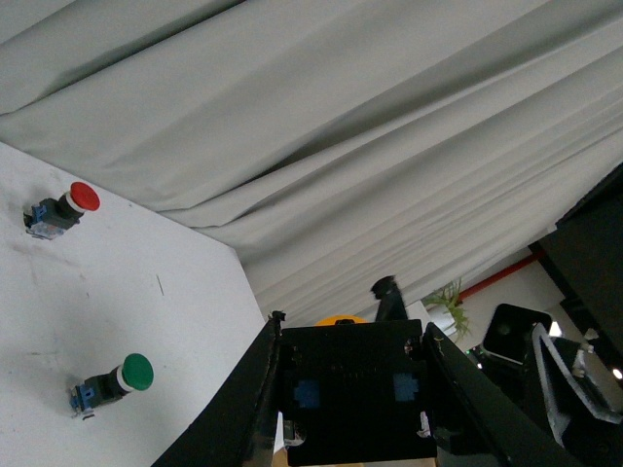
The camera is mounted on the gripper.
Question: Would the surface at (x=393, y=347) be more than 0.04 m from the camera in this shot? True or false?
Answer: true

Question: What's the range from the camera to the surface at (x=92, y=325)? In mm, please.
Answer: 456 mm.

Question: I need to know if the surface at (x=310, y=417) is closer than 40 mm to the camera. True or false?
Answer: false

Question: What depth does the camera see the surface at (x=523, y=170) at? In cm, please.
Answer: That's 119.9 cm.

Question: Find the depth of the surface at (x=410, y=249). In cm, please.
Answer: Estimated at 134.2 cm.

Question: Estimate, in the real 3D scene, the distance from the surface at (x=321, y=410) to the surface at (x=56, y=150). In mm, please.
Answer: It comes to 560 mm.

